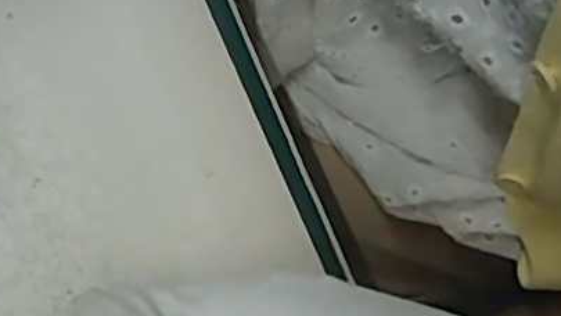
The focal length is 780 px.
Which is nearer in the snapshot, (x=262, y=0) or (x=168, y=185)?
(x=168, y=185)

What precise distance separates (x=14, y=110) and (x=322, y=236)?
0.10m

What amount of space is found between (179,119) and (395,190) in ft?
0.56

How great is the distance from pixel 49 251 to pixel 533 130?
0.19 meters

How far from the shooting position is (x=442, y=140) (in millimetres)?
385

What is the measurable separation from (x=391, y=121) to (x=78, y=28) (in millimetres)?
193

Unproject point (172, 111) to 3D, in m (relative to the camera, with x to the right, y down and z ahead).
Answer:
(-0.034, -0.014, 0.240)

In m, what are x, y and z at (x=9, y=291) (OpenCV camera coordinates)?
(-0.079, 0.039, 0.219)

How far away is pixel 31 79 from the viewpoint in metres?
0.24

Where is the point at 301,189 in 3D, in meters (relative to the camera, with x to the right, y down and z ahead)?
(0.006, 0.009, 0.238)

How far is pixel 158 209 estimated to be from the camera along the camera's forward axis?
0.23 m

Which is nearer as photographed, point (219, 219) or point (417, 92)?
point (219, 219)

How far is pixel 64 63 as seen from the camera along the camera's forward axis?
24.0 centimetres

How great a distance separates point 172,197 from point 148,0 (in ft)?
0.22

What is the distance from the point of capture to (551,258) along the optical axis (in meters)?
0.38

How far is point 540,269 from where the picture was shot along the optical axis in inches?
14.78

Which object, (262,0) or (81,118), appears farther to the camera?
(262,0)

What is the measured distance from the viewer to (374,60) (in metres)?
0.40

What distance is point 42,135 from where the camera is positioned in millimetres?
232

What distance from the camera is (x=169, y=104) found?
0.787 ft

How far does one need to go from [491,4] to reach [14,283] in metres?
0.20
